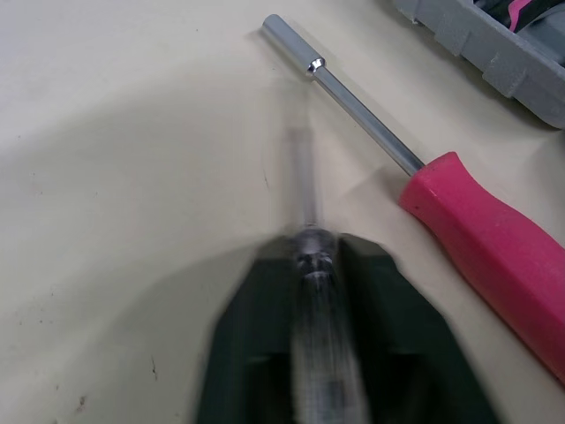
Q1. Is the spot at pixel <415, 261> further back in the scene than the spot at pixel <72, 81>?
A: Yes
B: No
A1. B

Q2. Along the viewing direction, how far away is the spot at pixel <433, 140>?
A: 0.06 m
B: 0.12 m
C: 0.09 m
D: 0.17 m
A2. B

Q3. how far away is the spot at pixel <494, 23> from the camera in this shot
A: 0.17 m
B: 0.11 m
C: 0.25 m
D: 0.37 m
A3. B

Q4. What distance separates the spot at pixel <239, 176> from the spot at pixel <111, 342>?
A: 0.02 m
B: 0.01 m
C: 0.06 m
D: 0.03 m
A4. C

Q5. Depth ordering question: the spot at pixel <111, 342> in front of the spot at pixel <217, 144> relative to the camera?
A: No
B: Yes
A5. B

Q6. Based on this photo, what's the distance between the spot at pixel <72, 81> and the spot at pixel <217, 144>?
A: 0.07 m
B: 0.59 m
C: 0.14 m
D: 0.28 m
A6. A

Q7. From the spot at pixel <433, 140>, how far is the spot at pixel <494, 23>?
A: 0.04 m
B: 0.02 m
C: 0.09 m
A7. A

